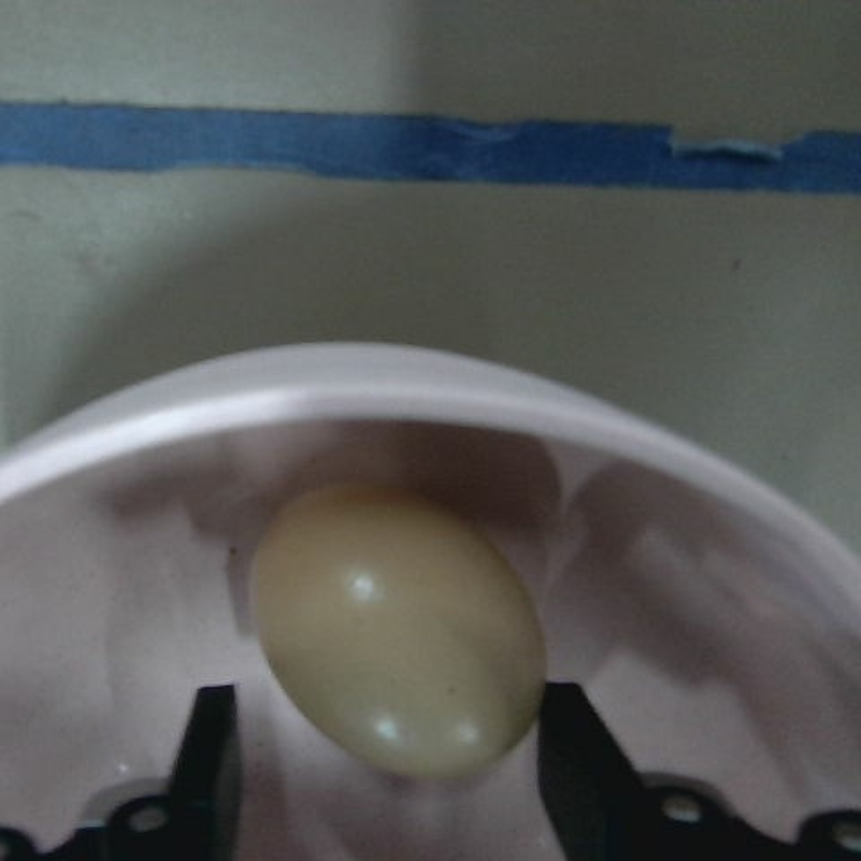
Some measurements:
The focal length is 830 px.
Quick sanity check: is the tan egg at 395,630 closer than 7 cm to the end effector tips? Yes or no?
Yes

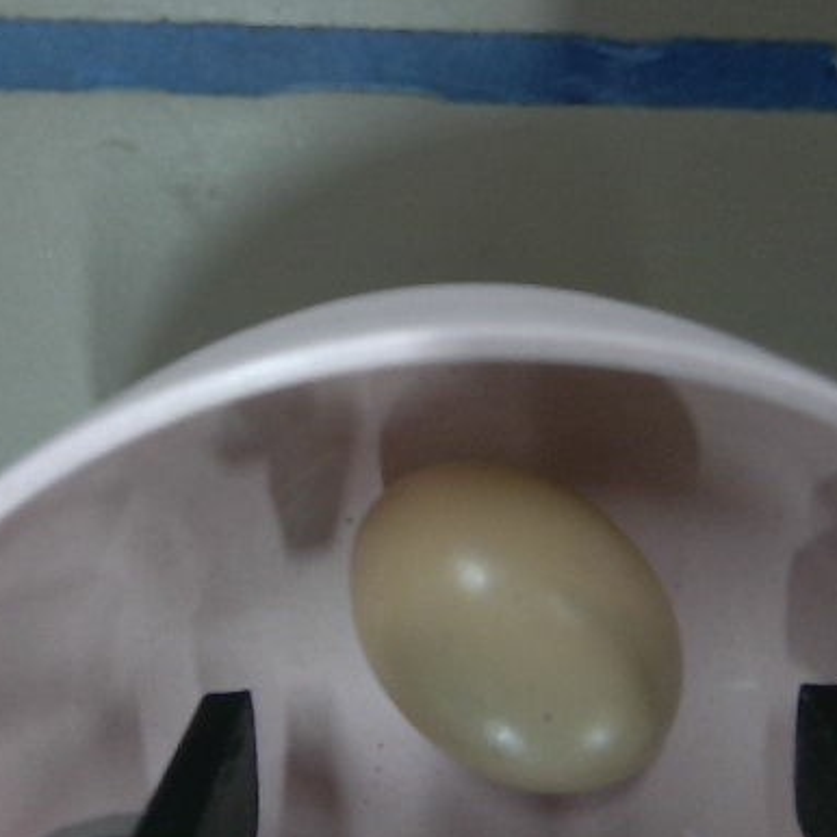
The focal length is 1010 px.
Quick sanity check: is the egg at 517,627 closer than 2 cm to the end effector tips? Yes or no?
No

